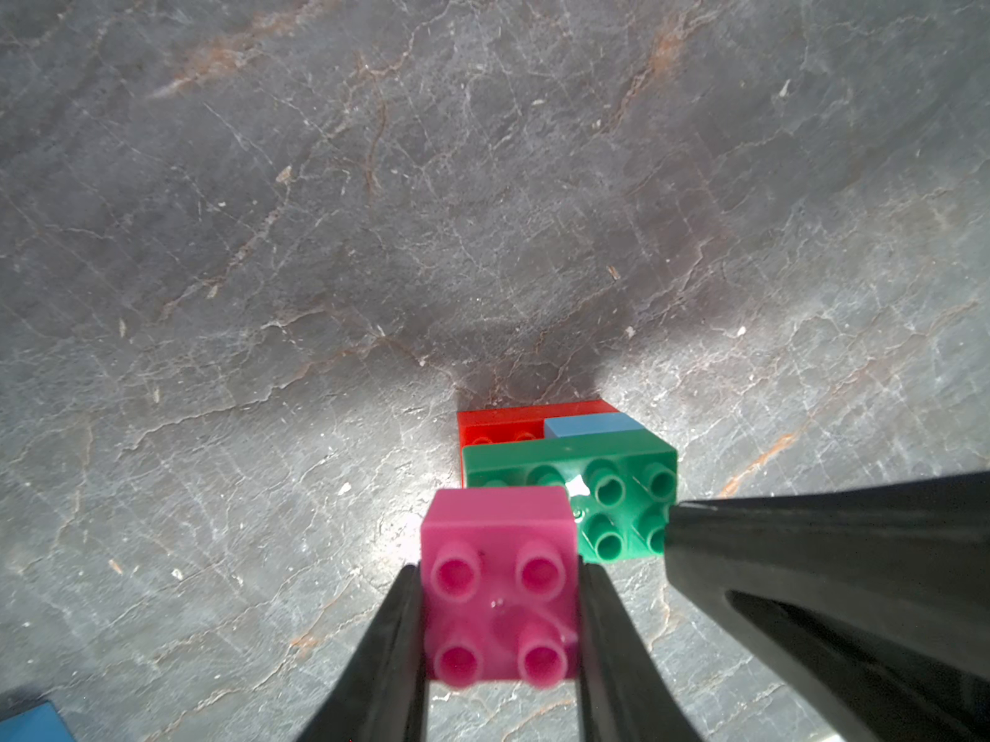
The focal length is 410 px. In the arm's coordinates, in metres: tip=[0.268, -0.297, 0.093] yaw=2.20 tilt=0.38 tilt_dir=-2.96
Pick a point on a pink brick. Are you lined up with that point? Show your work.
Pink brick: at (497, 537)
Where the gripper would land: (496, 596)
Offset right in the image: about -0.002 m
Offset up in the image: about 0.020 m
Image right, in the arm's axes = (cos(yaw), sin(yaw)) = (cos(2.20), sin(2.20)) = (-0.589, 0.808)
Image up, in the arm's axes = (-sin(yaw), cos(yaw)) = (-0.808, -0.589)
Move = offset right * image right + offset up * image up = -0.002 * (-0.589, 0.808) + 0.020 * (-0.808, -0.589) = (-0.015, -0.013) m
New position = tip + move = (0.268, -0.297) + (-0.015, -0.013) = (0.253, -0.310) m
Length of the move = sqrt((-0.015)^2 + (-0.013)^2) = 0.01985 m
Lined up (within 0.02 m)? 0.01985 < 0.02, so yes
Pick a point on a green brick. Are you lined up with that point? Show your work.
Green brick: at (624, 465)
Where the gripper would land: (496, 596)
Offset right in the image: about 0.045 m
Offset up in the image: about 0.016 m
Image right, in the arm's axes = (cos(yaw), sin(yaw)) = (cos(2.20), sin(2.20)) = (-0.589, 0.808)
Image up, in the arm's axes = (-sin(yaw), cos(yaw)) = (-0.808, -0.589)
Move = offset right * image right + offset up * image up = 0.045 * (-0.589, 0.808) + 0.016 * (-0.808, -0.589) = (-0.039, 0.027) m
New position = tip + move = (0.268, -0.297) + (-0.039, 0.027) = (0.229, -0.270) m
Length of the move = sqrt((-0.039)^2 + 0.027^2) = 0.047 m
Lined up (within 0.02 m)? 0.047 >= 0.02, so no
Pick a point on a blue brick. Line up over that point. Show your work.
Blue brick: at (608, 421)
Where the gripper would land: (496, 596)
Offset right in the image: about 0.050 m
Offset up in the image: about 0.023 m
Image right, in the arm's axes = (cos(yaw), sin(yaw)) = (cos(2.20), sin(2.20)) = (-0.589, 0.808)
Image up, in the arm's axes = (-sin(yaw), cos(yaw)) = (-0.808, -0.589)
Move = offset right * image right + offset up * image up = 0.050 * (-0.589, 0.808) + 0.023 * (-0.808, -0.589) = (-0.048, 0.027) m
New position = tip + move = (0.268, -0.297) + (-0.048, 0.027) = (0.220, -0.270) m
Length of the move = sqrt((-0.048)^2 + 0.027^2) = 0.055 m
Lined up already (within 0.02 m)? 0.055 >= 0.02, so no
